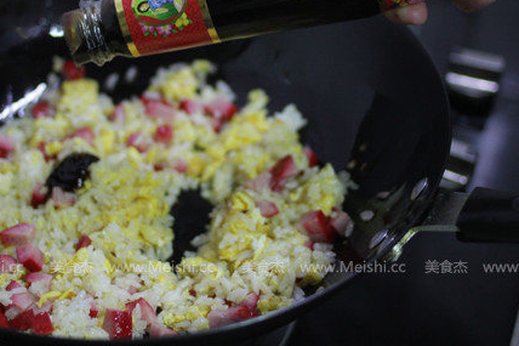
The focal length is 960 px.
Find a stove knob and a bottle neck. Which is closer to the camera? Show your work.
Stove knob: at (473, 79), depth: about 56.2 cm
Bottle neck: at (86, 34), depth: about 43.6 cm
Depths: 43.6 < 56.2
Closer: bottle neck
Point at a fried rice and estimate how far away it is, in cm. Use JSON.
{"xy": [129, 210], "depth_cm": 48.6}
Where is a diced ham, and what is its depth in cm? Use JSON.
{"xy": [150, 318], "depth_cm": 43.4}
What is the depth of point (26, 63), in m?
0.549
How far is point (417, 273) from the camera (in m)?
0.491
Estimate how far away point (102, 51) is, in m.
0.440
